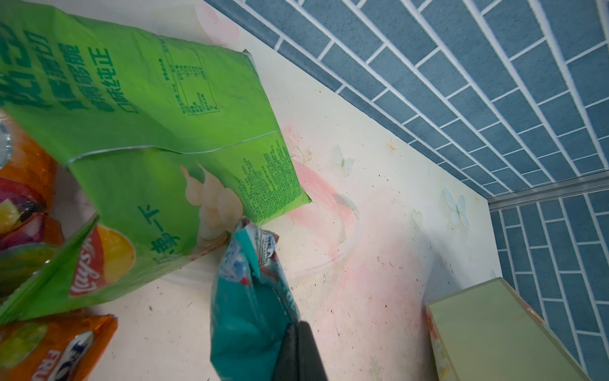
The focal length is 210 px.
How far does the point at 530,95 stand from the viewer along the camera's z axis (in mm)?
344

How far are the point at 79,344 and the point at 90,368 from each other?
0.014 metres

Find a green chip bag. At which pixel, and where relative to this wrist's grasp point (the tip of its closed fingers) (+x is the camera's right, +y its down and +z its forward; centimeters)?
[148, 132], offset (-8.0, -9.0, 2.2)

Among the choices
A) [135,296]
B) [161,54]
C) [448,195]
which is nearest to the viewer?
[161,54]

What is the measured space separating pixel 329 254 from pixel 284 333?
0.632ft

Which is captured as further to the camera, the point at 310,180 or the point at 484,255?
the point at 484,255

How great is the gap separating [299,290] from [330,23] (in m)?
0.316

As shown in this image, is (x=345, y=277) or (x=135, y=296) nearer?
(x=135, y=296)

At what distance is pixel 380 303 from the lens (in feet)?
1.001

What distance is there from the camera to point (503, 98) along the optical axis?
0.354 meters

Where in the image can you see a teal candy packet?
(250, 313)

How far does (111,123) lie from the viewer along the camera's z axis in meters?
0.109

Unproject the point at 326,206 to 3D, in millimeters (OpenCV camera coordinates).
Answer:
(41, -2, 290)

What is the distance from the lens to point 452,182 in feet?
1.738

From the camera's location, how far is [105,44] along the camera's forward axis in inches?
4.72

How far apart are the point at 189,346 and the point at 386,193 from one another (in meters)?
0.340

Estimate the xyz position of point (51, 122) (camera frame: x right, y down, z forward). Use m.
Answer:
(-0.106, -0.035, 0.092)

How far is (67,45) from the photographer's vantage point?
0.356 feet

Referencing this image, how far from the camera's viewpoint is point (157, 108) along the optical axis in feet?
0.435
